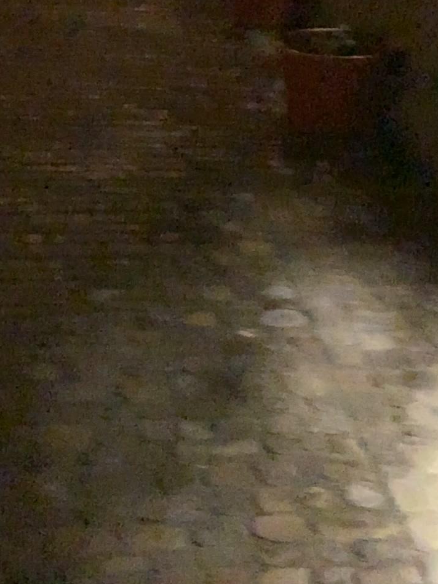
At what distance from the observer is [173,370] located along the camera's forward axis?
2.51 metres

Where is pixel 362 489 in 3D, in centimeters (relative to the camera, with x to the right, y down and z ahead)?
(30, 41, 210)

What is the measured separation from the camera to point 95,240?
319 centimetres

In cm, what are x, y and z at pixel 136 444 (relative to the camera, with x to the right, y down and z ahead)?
(-19, 34, 223)

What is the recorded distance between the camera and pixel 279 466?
2.17m

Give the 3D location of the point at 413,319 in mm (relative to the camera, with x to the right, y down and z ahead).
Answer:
(548, 75, 2781)

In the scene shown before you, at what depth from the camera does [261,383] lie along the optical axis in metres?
2.46

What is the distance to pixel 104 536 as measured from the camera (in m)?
1.95

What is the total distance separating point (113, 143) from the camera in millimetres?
4038

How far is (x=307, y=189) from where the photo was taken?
3654 millimetres

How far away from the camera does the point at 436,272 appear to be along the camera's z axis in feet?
9.97

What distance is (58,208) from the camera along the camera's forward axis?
11.2 ft
